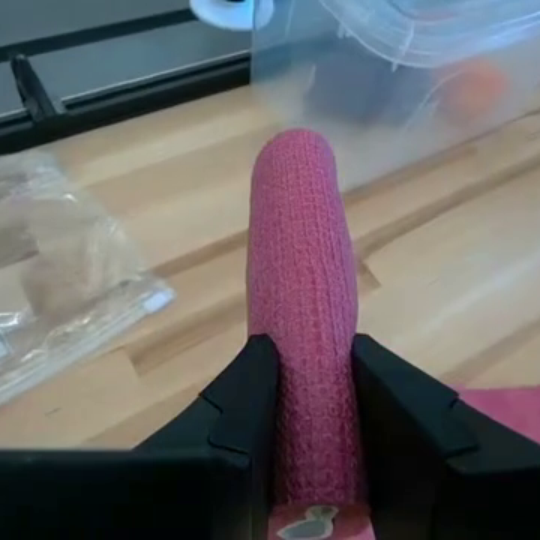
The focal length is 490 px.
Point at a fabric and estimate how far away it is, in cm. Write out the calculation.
Pixel: (300, 270)
Edge pixels: (249, 321), (356, 315)
Span in the image = √((356 - 249)² + (321 - 315)²) = 107 px
Actual span ≈ 2.4 cm
Depth = focal length × actual span / span in the image = 490 × 2.4 / 107 = 11.0 cm
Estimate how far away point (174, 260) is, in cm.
36.1
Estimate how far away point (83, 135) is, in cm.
40.5
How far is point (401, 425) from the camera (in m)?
0.068
